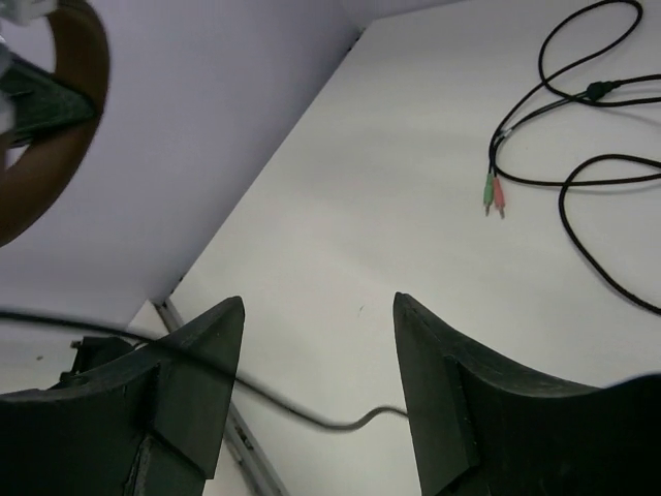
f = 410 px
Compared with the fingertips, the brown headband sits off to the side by 19 cm to the left.
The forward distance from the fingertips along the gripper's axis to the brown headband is 12 cm.
